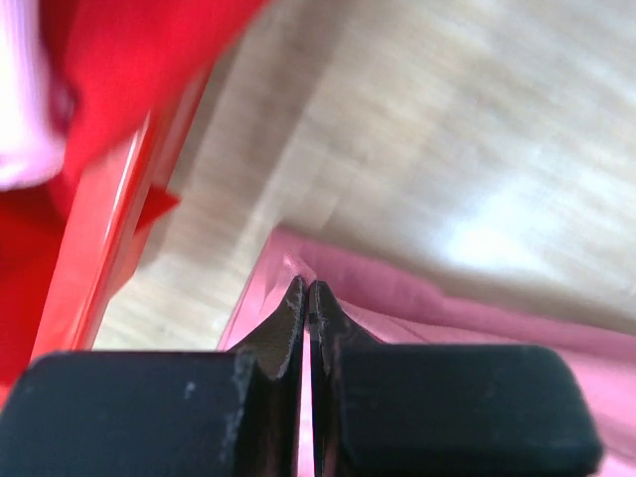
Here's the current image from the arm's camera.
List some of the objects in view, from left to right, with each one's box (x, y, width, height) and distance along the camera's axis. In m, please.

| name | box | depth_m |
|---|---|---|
| red plastic box | [0, 72, 209, 334] | 0.111 |
| red cloth | [0, 187, 65, 221] | 0.184 |
| red cloth | [41, 0, 223, 214] | 0.081 |

